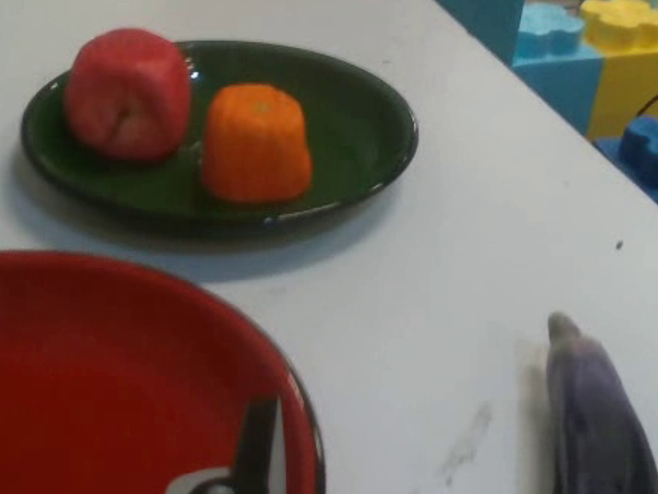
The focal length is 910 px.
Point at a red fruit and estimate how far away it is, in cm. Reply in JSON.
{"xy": [127, 89], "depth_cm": 49.9}
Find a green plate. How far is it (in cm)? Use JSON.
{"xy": [362, 128], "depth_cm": 56.2}
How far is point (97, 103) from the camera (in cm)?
50.4
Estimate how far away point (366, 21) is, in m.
0.745
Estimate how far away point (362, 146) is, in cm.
55.1
